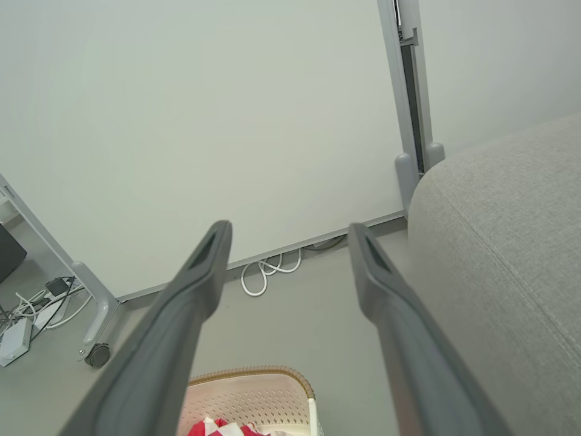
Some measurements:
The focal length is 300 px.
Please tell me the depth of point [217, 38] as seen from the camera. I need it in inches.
23 inches
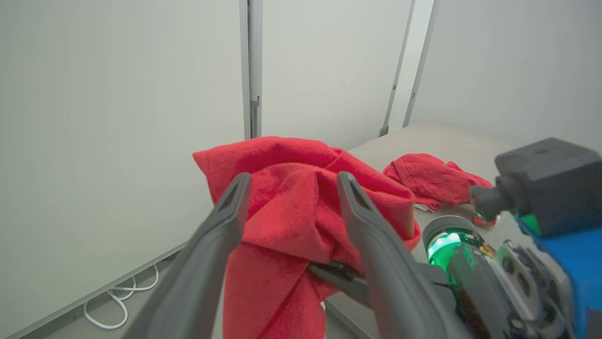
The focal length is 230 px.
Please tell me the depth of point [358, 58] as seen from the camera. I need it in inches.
40 inches
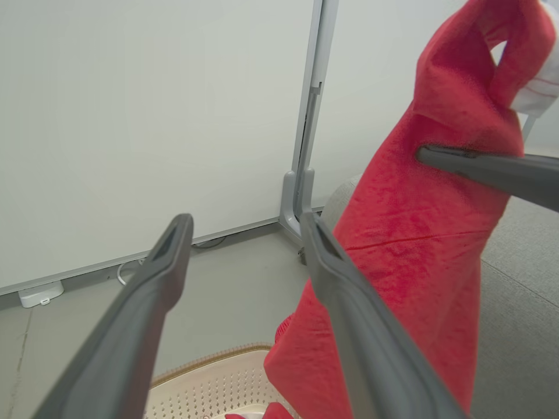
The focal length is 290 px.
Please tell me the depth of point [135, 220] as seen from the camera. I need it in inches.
27 inches
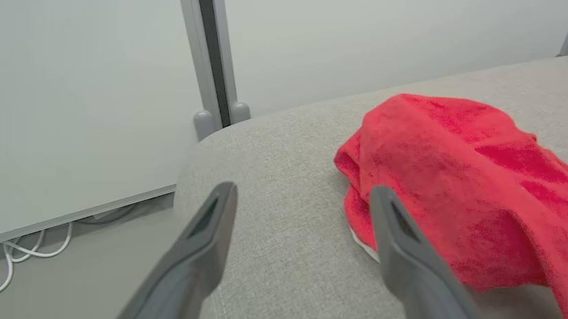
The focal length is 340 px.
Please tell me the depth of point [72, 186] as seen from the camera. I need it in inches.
27 inches
